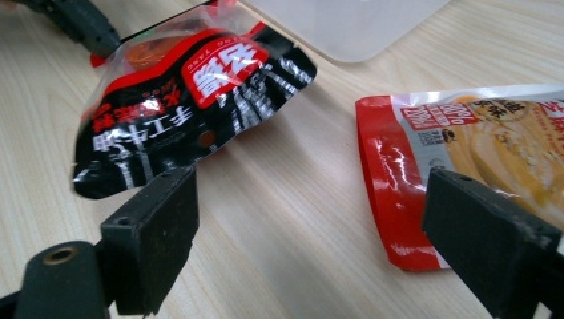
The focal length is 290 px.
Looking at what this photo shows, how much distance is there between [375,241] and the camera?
0.424ft

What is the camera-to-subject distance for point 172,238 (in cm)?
7.6

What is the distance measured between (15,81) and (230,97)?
0.19m

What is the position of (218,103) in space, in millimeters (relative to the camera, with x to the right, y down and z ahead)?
(-30, -27, 138)

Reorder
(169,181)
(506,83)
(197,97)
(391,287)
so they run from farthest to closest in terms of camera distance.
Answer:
(506,83) → (197,97) → (391,287) → (169,181)

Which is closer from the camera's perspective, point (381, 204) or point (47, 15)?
point (381, 204)

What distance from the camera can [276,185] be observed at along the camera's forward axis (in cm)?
14.9

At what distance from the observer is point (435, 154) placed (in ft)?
0.42

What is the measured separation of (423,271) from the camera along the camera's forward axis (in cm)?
12.1

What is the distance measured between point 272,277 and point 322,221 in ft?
0.11

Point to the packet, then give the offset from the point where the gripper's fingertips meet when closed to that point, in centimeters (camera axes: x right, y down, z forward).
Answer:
[193, 100], offset (-5.1, -3.5, 2.7)

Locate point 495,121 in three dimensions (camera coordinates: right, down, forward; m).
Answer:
(0.099, -0.018, 0.133)

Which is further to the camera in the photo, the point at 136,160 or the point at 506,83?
the point at 506,83

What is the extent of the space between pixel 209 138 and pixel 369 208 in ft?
0.27

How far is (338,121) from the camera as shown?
0.16m

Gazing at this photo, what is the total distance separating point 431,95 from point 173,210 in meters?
0.14

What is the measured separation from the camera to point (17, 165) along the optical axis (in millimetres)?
174

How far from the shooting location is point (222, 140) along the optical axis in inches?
5.53
